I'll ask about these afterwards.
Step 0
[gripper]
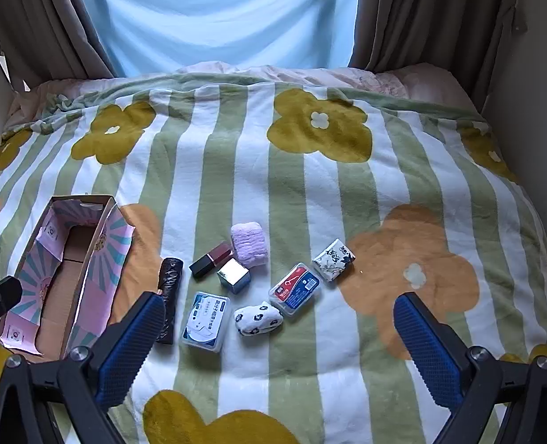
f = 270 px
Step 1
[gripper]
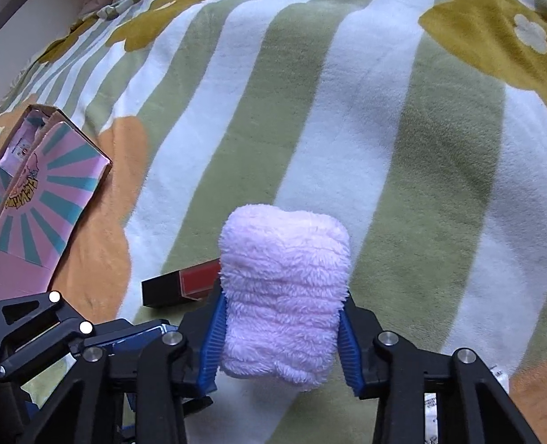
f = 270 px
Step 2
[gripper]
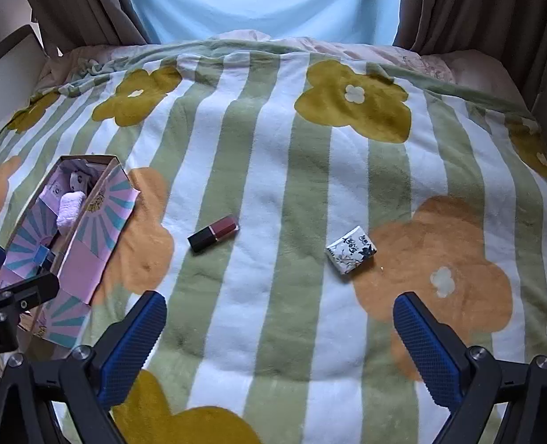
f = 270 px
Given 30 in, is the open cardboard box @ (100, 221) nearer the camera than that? yes
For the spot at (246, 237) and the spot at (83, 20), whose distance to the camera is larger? the spot at (83, 20)
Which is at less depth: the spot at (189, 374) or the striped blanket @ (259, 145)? the spot at (189, 374)
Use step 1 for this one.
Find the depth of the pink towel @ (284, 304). 3.9 in
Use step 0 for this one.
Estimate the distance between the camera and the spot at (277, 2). 26.2 in
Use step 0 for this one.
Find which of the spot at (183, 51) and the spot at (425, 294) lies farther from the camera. the spot at (183, 51)
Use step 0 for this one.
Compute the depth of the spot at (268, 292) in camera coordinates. 15.5 in
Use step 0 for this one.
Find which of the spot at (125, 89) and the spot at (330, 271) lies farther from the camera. the spot at (125, 89)
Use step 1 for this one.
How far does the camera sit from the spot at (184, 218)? 8.4 in
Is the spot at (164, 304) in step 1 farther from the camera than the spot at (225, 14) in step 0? no
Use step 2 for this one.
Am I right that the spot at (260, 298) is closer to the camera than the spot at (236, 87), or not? yes
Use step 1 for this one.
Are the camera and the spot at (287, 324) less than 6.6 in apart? yes
